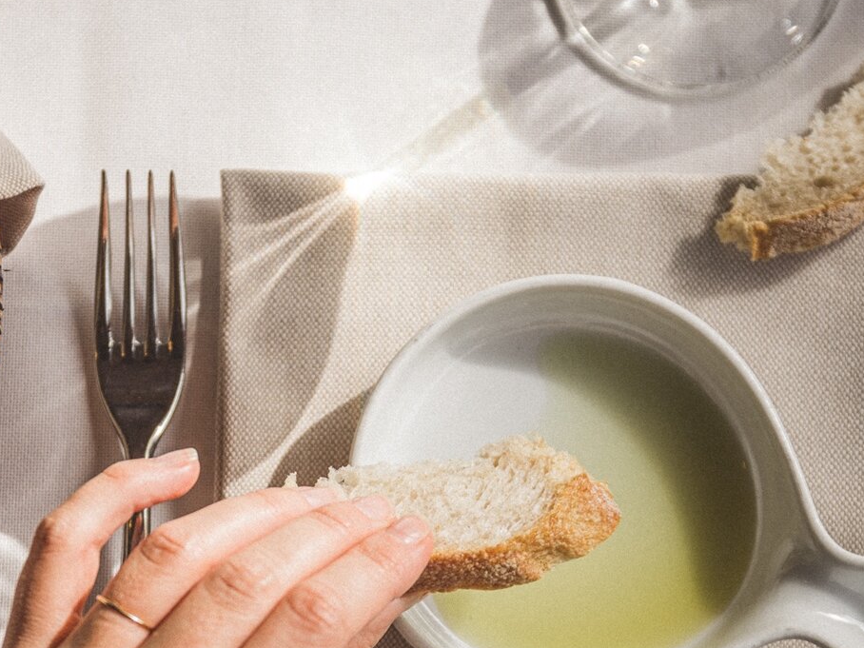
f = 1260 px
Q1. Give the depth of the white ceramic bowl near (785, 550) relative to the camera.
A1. The depth is 0.320 meters.

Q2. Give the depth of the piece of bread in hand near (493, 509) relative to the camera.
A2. The depth is 0.301 meters.

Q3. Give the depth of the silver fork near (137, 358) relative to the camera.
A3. The depth is 0.342 meters.

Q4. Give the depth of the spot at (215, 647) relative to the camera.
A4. The depth is 0.254 meters.

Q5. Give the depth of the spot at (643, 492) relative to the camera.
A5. The depth is 0.332 meters.

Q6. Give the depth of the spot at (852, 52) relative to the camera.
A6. The depth is 0.356 meters.

